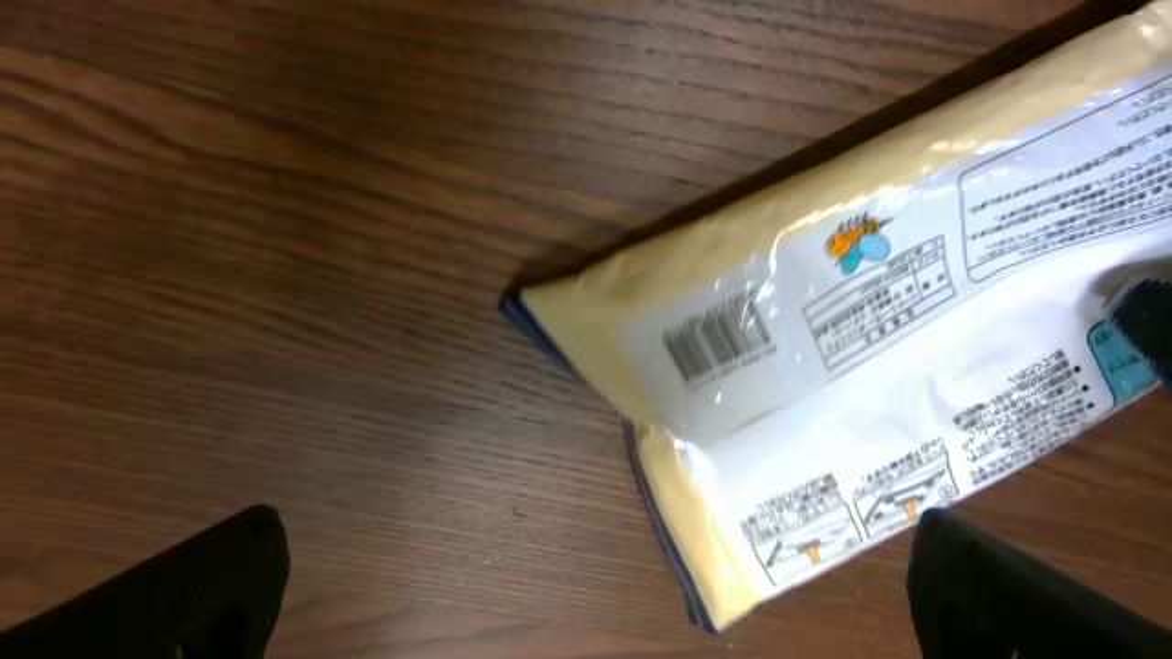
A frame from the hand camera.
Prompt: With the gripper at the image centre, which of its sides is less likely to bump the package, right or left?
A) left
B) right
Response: A

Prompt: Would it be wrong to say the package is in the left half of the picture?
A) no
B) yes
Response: B

